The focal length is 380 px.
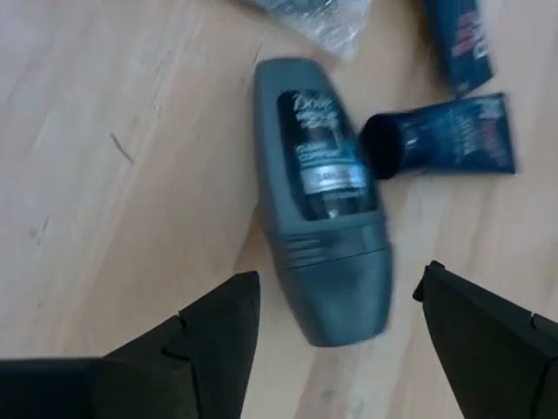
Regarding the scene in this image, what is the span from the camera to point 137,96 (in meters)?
0.139

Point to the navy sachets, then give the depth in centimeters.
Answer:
(446, 134), 16.5 centimeters

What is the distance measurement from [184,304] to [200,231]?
0.027 m

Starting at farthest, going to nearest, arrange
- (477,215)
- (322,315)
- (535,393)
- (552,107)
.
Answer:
(552,107)
(477,215)
(322,315)
(535,393)

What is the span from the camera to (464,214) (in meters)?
0.182

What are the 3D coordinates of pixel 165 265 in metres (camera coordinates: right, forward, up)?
(-0.040, 0.137, -0.020)

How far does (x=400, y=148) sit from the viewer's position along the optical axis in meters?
0.157

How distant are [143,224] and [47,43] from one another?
6.8 centimetres

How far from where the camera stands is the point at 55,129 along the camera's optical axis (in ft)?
0.423

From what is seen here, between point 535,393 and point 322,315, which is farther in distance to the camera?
point 322,315

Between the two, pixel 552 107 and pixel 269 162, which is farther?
pixel 552 107

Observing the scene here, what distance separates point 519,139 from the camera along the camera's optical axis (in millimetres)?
203

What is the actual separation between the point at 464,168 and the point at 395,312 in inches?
2.96

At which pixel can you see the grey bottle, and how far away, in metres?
(319, 198), 0.120 metres

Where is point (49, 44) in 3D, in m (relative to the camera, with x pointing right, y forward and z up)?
(-0.077, 0.131, 0.055)

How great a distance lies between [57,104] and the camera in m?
0.129

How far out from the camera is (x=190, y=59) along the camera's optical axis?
0.148 m

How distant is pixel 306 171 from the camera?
0.402 ft

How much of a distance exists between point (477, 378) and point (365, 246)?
0.052 metres
